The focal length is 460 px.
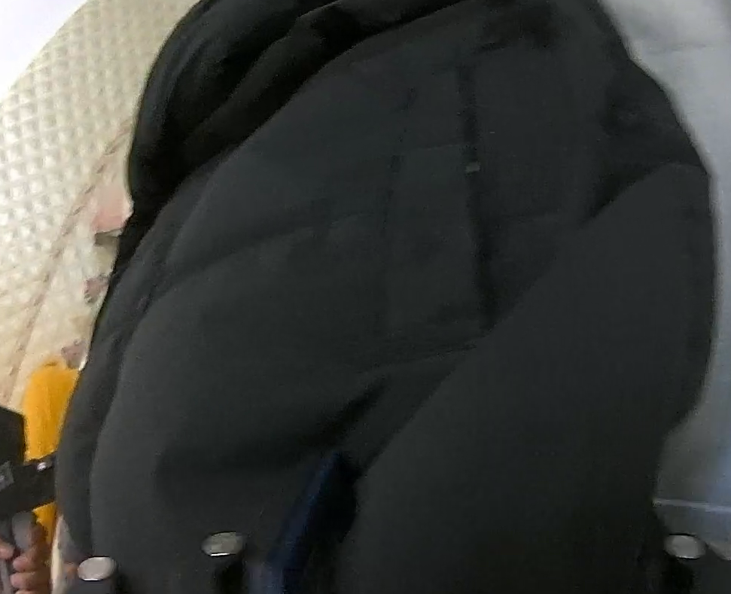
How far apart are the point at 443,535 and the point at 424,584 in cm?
1.0

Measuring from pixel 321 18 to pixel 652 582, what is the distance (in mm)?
311

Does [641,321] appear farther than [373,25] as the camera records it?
No

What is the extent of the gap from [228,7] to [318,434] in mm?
311

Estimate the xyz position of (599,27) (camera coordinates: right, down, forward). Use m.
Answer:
(0.068, -0.087, 0.113)

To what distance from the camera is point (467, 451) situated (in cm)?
8.2

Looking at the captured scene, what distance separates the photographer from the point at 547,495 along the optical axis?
71 mm

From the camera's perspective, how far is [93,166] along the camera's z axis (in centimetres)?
90.5

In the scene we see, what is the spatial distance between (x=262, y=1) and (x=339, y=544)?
0.328 m

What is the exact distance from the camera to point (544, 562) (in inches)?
2.59

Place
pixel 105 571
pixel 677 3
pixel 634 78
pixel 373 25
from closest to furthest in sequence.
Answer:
pixel 105 571
pixel 634 78
pixel 677 3
pixel 373 25

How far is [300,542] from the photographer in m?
0.077

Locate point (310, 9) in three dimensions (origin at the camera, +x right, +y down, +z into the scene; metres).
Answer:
(-0.043, -0.185, 0.256)

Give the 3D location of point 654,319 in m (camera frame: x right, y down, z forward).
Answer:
(0.056, 0.004, 0.078)

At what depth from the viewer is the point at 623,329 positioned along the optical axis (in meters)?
0.079

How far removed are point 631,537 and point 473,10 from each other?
0.230 m

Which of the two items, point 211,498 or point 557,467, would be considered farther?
point 211,498

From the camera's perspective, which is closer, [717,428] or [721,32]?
[717,428]

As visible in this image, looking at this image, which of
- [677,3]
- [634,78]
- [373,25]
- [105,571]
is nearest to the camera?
[105,571]

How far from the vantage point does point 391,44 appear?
21.7 centimetres

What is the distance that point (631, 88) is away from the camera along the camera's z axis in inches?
4.13

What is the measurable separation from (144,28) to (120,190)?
0.493 metres

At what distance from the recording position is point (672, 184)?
9.1 cm
